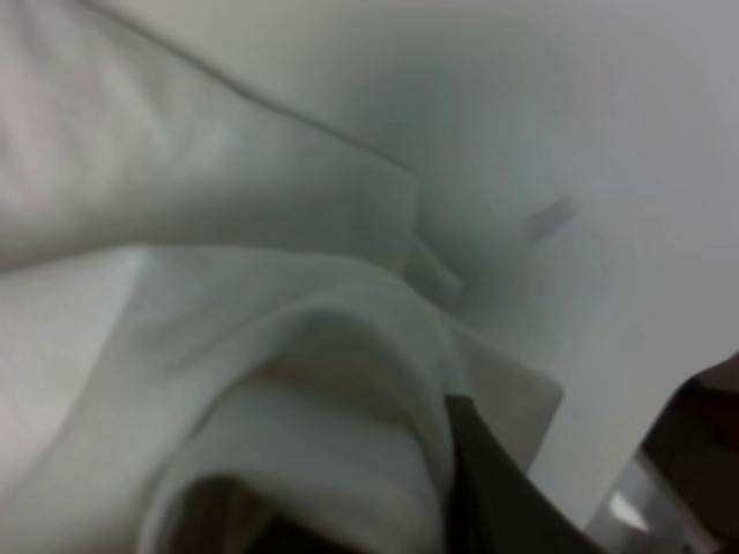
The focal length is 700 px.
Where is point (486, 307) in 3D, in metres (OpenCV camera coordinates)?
(0.044, 0.010, 0.278)

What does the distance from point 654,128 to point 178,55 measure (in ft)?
0.652

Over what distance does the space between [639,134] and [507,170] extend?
6.7 cm

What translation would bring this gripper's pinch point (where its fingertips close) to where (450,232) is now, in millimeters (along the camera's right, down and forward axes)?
(25, -49, 145)

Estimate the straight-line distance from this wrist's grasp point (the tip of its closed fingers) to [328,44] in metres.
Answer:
0.170

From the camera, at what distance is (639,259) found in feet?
1.014

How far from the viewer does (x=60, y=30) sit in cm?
21.2

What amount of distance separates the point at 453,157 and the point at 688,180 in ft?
0.385

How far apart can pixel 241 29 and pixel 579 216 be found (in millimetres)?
154

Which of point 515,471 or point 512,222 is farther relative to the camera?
point 512,222

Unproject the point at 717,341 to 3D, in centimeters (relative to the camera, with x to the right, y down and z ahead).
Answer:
(15.8, 2.7, 32.7)

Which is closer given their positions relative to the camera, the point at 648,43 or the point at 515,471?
the point at 515,471

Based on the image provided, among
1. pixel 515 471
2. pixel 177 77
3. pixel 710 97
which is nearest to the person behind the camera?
pixel 515 471

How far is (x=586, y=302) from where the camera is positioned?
299 millimetres

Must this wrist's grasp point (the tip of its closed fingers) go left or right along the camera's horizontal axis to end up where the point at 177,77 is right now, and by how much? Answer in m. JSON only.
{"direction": "left", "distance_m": 0.067}

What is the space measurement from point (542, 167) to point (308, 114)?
101 millimetres

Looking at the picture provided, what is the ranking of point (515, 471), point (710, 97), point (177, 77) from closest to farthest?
point (515, 471) → point (177, 77) → point (710, 97)

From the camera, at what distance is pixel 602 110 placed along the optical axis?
294mm

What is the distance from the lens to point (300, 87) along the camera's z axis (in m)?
0.244

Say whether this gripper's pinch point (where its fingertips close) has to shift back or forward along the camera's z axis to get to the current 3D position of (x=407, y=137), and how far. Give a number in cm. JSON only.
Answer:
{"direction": "forward", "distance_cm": 13.8}

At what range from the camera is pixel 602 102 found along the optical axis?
293 millimetres

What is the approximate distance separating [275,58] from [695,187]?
19.5 cm

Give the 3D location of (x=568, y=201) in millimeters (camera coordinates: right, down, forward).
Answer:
(80, -33, 293)

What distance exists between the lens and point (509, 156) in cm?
28.0

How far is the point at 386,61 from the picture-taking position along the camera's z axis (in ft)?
0.844

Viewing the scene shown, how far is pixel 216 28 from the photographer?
0.761 ft

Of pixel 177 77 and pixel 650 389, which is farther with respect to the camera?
pixel 650 389
